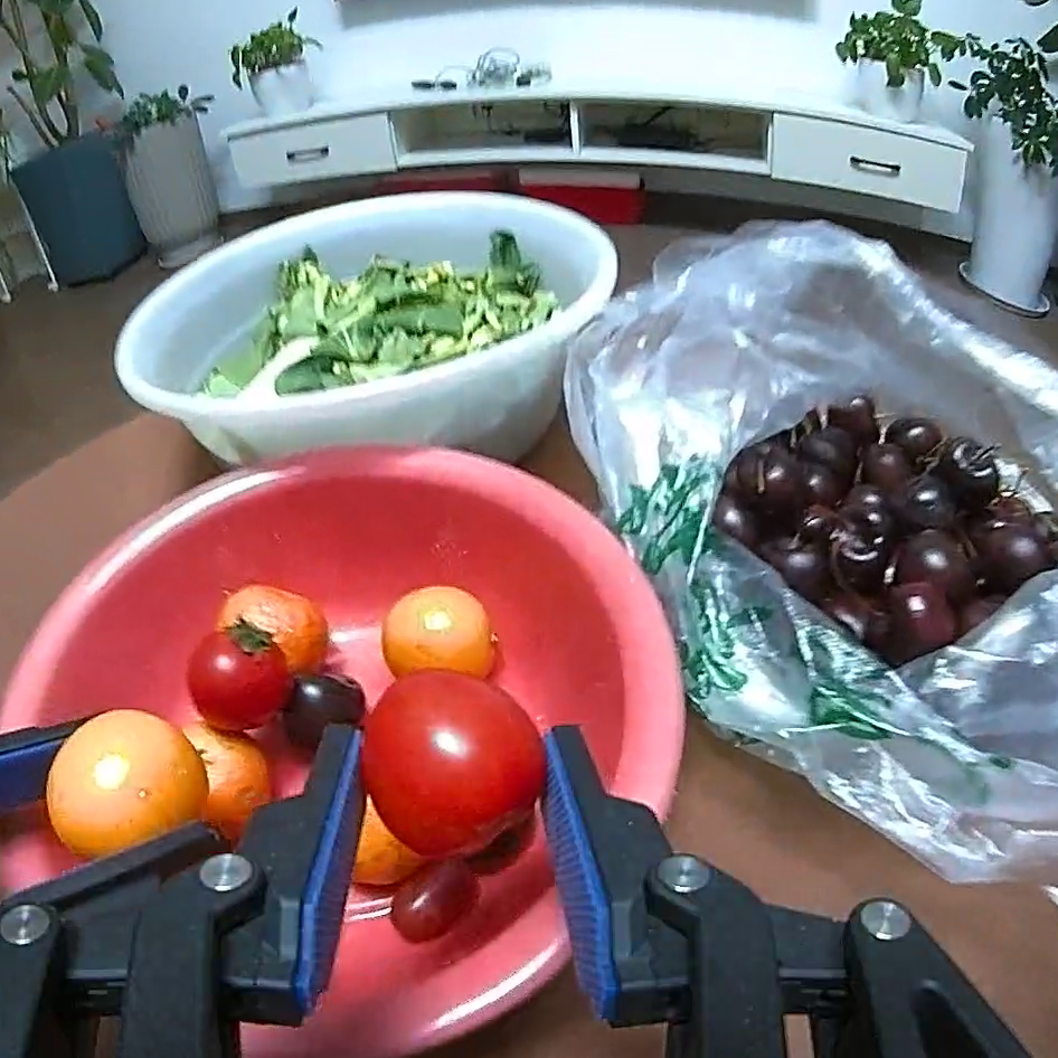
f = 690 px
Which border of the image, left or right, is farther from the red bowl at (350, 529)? right
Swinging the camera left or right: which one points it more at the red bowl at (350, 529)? left
